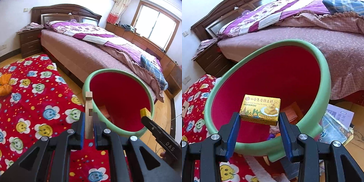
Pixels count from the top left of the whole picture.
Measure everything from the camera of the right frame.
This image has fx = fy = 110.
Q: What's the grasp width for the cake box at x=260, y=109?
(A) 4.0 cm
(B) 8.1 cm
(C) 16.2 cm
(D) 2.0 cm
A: (A)
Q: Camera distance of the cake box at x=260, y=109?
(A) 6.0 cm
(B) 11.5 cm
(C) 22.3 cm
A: (B)
